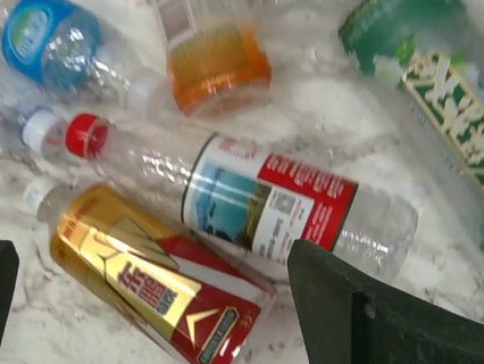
Between the red cap near [85, 137] and the gold-and-red labelled bottle near [197, 299], which has the smaller pixel column number, counting from the image's left edge: the gold-and-red labelled bottle near [197, 299] or the red cap near [85, 137]?
Answer: the red cap
To help someone find the gold-and-red labelled bottle near [197, 299], should I tell them to look right of the red cap near [85, 137] in the image?
Answer: yes
Scanning this photo from bottom to top, which of the gold-and-red labelled bottle near [197, 299] or the red cap near [85, 137] do you reach last?
Answer: the red cap
